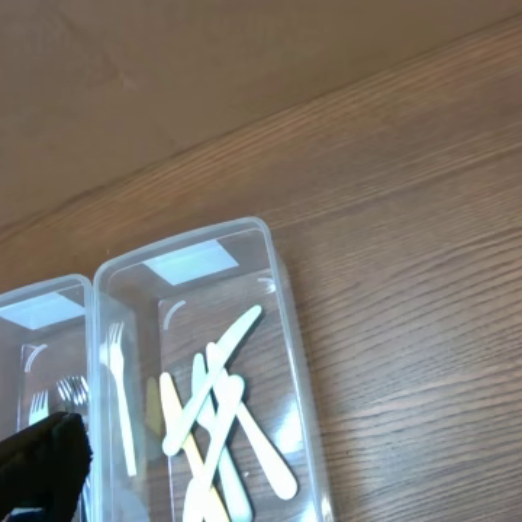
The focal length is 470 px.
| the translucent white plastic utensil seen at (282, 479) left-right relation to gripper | left |
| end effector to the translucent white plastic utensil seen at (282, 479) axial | 23.9cm |
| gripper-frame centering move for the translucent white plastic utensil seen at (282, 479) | 2.3cm left; 29.5cm down |
